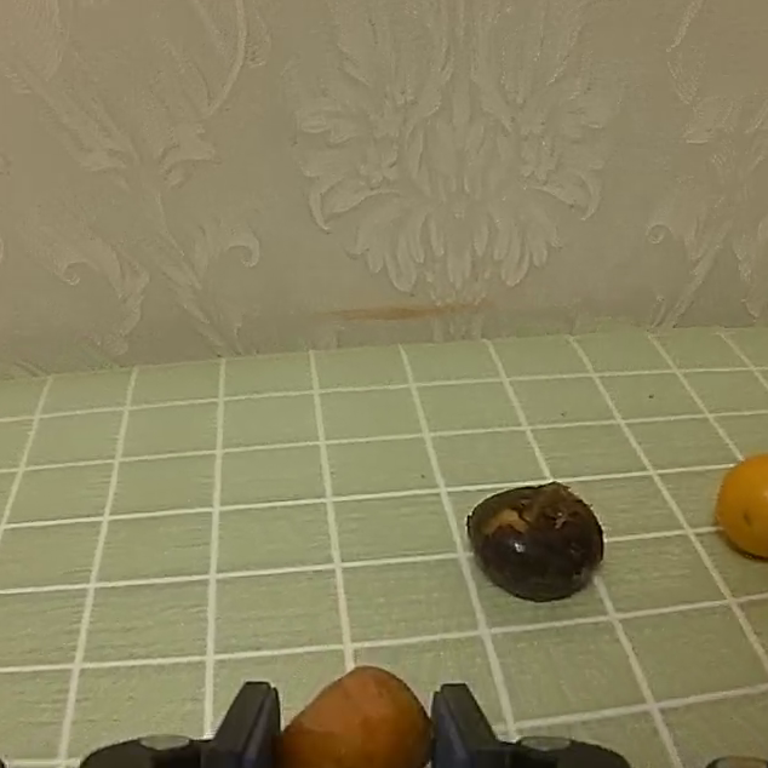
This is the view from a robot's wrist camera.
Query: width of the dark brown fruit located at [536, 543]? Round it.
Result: 0.04 m
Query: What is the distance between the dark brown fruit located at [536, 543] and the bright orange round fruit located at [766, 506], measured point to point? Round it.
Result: 0.07 m
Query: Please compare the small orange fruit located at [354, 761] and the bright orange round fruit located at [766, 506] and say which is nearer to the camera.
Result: the small orange fruit
